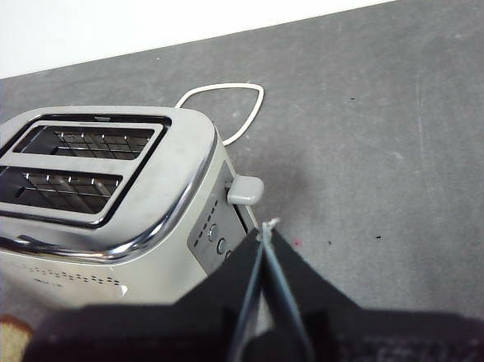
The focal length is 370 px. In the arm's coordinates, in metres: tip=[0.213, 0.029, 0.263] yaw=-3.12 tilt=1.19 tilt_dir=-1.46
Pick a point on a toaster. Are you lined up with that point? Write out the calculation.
Toaster: pixel (177, 160)
Going straight down, the gripper lands: below the image
Offset right in the image ≈ -0.087 m
Offset up in the image ≈ 0.128 m
Image right, in the arm's axes = (cos(yaw), sin(yaw)) = (cos(-3.12), sin(-3.12)) = (-1.000, -0.022)
Image up, in the arm's axes = (-sin(yaw), cos(yaw)) = (0.022, -1.000)
Move = offset right × image right + offset up × image up = -0.087 × (-1.000, -0.022) + 0.128 × (0.022, -1.000) = (0.090, -0.126) m
Target = tip + move = (0.213, 0.029) + (0.090, -0.126) = (0.303, -0.097) m
Length of the move = √(0.090² + (-0.126)²) = 0.155 m
Lined up (within 0.02 m)? 0.155 ≥ 0.02, so no
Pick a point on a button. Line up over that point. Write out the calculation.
Button: pixel (213, 232)
Going straight down, the gripper lands: below the image
Offset right in the image ≈ -0.073 m
Offset up in the image ≈ 0.099 m
Image right, in the arm's axes = (cos(yaw), sin(yaw)) = (cos(-3.12), sin(-3.12)) = (-1.000, -0.022)
Image up, in the arm's axes = (-sin(yaw), cos(yaw)) = (0.022, -1.000)
Move = offset right × image right + offset up × image up = -0.073 × (-1.000, -0.022) + 0.099 × (0.022, -1.000) = (0.075, -0.097) m
Target = tip + move = (0.213, 0.029) + (0.075, -0.097) = (0.288, -0.068) m
Length of the move = √(0.075² + (-0.097)²) = 0.123 m
Already lined up (within 0.02 m)? 0.123 ≥ 0.02, so no
